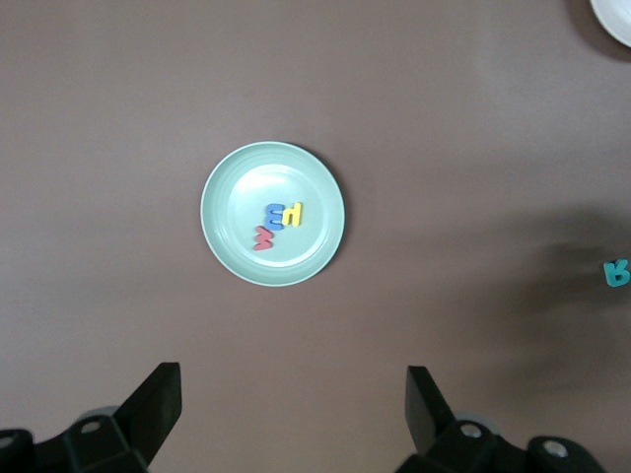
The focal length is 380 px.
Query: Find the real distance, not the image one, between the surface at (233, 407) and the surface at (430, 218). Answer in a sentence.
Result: The estimated distance from the surface at (430, 218) to the surface at (233, 407) is 43.5 cm.
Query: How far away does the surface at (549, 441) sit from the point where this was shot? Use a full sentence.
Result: The camera's distance to the surface at (549, 441) comes out to 9.9 cm.
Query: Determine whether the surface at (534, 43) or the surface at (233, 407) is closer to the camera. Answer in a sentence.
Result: Between the surface at (534, 43) and the surface at (233, 407), the lens is nearest to the surface at (534, 43).
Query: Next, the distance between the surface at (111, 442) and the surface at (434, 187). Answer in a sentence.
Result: distance from the surface at (111, 442) to the surface at (434, 187) is roughly 48.0 cm
